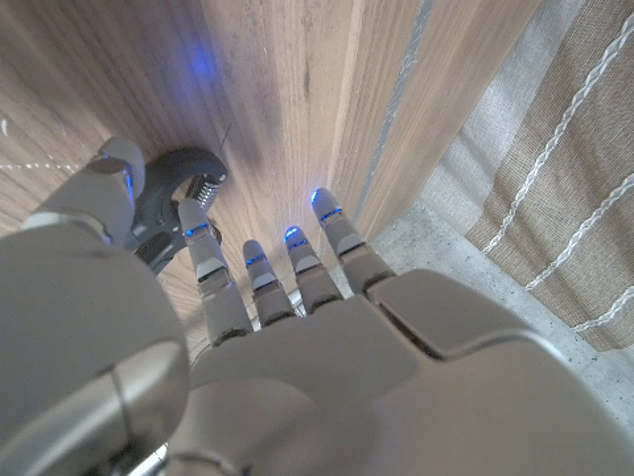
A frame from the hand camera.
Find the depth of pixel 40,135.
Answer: Along the camera's viewing axis, pixel 40,135 is 11.7 cm out.
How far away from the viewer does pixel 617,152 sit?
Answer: Pixel 617,152 appears at a camera distance of 46.0 cm.
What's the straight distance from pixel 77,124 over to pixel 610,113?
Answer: The segment joining pixel 77,124 and pixel 610,113 has a length of 58.1 cm.
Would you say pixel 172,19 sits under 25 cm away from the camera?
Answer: yes
